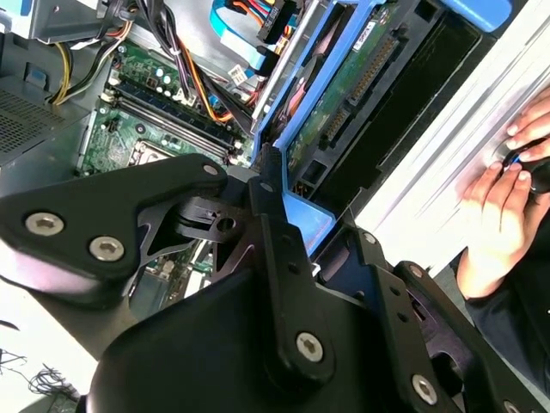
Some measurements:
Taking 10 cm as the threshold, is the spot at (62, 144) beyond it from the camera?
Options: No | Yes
Yes
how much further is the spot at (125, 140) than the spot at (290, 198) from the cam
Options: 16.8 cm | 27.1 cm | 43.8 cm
27.1 cm
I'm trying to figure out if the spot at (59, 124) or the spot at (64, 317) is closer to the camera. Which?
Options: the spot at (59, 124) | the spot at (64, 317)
the spot at (64, 317)
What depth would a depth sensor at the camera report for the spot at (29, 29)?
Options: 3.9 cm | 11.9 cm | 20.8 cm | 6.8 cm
20.8 cm
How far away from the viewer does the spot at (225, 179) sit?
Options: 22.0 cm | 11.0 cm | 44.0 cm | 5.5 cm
11.0 cm
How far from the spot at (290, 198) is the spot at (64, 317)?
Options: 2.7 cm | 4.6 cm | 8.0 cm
8.0 cm
